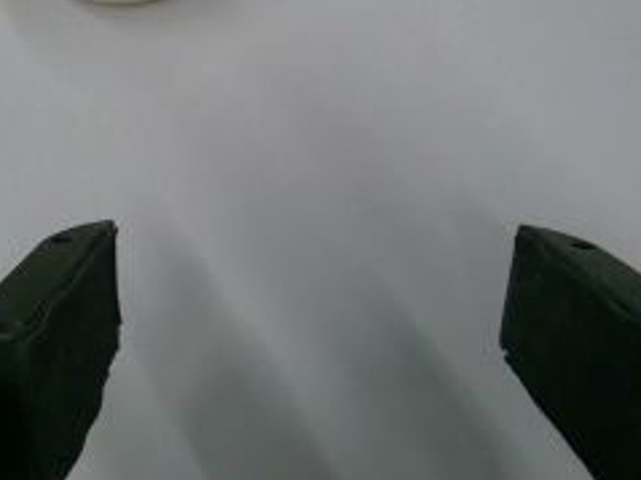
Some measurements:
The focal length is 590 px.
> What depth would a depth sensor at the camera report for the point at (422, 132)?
14.5 centimeters
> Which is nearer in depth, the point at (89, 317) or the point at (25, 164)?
the point at (89, 317)
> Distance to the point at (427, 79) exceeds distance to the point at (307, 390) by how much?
2.9 centimeters
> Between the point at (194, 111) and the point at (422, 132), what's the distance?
5.7 centimeters
